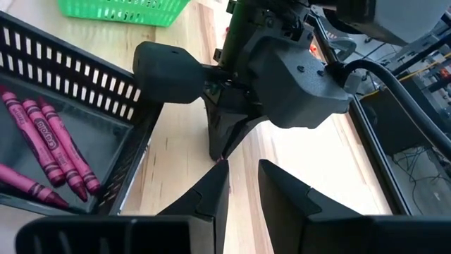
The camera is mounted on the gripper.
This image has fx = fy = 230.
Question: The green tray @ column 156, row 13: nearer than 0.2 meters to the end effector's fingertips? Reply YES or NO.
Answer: NO

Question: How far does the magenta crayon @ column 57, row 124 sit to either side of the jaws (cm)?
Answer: Something like 14.6 centimeters to the left.

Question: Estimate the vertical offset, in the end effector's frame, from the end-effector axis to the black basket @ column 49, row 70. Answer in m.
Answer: You'd move 0.036 meters up.

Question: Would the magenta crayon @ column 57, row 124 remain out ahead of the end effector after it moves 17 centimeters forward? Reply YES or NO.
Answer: NO

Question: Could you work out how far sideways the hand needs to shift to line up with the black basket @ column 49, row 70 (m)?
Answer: 0.151 meters to the left.

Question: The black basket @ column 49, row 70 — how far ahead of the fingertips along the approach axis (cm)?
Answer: Something like 8.9 centimeters.

